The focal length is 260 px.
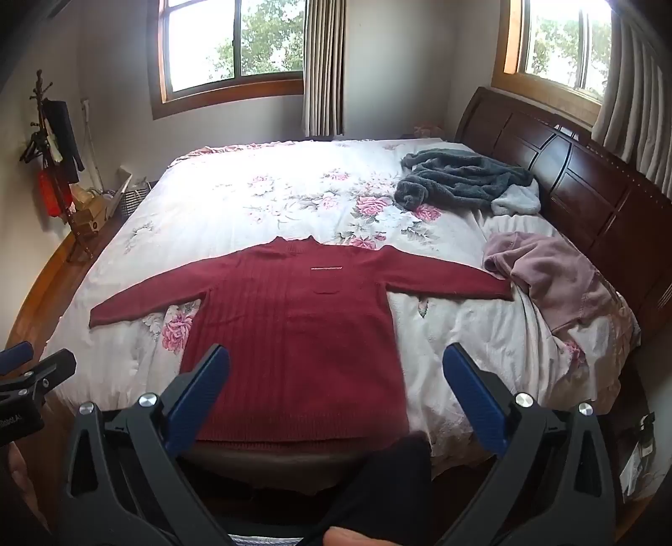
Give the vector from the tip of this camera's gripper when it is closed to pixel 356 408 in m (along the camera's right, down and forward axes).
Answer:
(0.034, 0.210, 0.303)

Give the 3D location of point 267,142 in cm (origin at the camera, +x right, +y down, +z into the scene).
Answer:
(-59.7, -114.5, 194.8)

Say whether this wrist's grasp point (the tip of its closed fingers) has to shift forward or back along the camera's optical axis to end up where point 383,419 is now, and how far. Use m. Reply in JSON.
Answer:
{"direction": "forward", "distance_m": 0.284}

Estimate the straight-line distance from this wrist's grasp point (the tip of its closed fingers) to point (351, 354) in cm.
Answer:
41.0

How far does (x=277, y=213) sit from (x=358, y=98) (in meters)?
1.452

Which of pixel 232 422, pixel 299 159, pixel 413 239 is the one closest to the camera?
pixel 232 422

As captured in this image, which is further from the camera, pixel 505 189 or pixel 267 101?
pixel 267 101

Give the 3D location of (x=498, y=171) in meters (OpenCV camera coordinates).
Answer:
(0.725, -0.470, 0.922)

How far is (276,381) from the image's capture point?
0.466 meters

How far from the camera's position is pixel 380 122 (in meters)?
1.859

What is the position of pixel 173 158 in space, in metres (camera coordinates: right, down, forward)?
(-1.524, -1.093, 1.864)

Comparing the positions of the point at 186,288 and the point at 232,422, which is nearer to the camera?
the point at 232,422

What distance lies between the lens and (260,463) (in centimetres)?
37.4

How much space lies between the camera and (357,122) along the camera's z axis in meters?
1.839

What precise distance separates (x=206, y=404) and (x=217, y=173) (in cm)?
139.2

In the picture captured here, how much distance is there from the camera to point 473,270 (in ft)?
2.305

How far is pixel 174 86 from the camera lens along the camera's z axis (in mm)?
1507

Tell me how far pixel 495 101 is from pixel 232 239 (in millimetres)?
1732

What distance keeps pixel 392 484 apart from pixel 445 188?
0.978 meters

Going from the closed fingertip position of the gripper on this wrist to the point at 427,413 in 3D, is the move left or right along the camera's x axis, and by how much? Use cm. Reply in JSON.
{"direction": "right", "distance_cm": 17.3}

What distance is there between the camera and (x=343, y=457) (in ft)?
1.249

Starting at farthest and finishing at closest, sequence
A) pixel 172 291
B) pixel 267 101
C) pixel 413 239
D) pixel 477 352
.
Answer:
pixel 267 101
pixel 413 239
pixel 172 291
pixel 477 352

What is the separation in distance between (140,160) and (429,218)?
8.540ft

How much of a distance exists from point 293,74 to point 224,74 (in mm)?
618

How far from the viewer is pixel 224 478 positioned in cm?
46.4

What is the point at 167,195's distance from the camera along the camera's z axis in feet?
3.421
